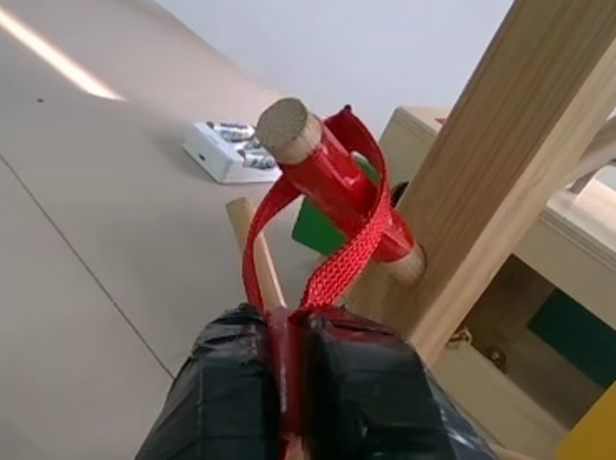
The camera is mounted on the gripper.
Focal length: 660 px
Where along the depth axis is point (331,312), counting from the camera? 93 millimetres.
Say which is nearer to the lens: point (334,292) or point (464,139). Point (334,292).
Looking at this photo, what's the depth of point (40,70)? 549 millimetres.
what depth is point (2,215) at 361 millimetres.
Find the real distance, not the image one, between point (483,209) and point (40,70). 507 millimetres.
